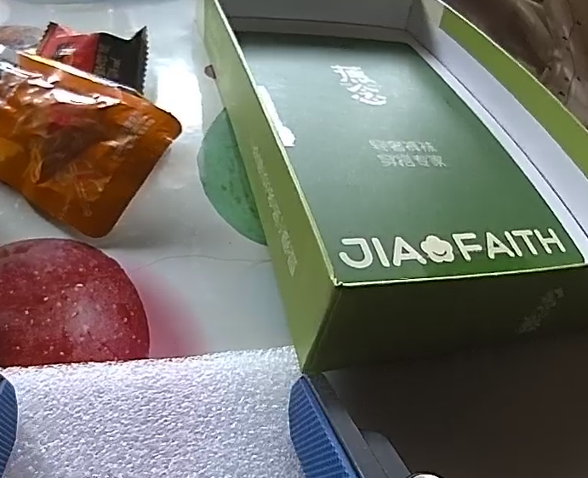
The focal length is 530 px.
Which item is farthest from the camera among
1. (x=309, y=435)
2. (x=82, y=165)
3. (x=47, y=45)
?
(x=47, y=45)

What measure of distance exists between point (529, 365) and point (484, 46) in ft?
0.583

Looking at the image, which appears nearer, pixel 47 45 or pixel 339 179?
pixel 339 179

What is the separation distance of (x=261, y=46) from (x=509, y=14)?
46.6 cm

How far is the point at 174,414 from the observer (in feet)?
0.396

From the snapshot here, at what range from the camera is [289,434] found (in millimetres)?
124

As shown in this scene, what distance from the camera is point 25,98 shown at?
0.557 feet

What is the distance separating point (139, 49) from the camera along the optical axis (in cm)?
21.7

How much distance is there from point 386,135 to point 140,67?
11.2 centimetres

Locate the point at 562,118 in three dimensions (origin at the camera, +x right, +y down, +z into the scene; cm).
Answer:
(12.6, -5.3, 21.3)

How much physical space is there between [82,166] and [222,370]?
0.085m

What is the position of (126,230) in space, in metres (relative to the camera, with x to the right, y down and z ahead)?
(-0.054, -0.003, 0.164)

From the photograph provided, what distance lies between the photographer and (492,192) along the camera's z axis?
0.211m

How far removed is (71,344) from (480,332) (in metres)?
0.116

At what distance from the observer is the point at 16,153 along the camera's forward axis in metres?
0.164

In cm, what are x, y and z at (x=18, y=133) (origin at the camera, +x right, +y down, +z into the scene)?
(-9.6, -3.9, 16.4)

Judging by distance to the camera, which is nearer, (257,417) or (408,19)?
(257,417)

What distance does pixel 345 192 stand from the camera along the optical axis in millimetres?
191

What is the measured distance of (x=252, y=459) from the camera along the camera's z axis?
0.385ft

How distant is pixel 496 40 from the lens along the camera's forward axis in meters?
0.600

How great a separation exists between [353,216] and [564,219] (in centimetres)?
10.3

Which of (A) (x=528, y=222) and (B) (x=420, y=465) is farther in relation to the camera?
(A) (x=528, y=222)

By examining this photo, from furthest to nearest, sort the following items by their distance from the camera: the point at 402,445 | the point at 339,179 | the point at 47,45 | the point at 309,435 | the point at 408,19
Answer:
the point at 408,19
the point at 47,45
the point at 339,179
the point at 402,445
the point at 309,435
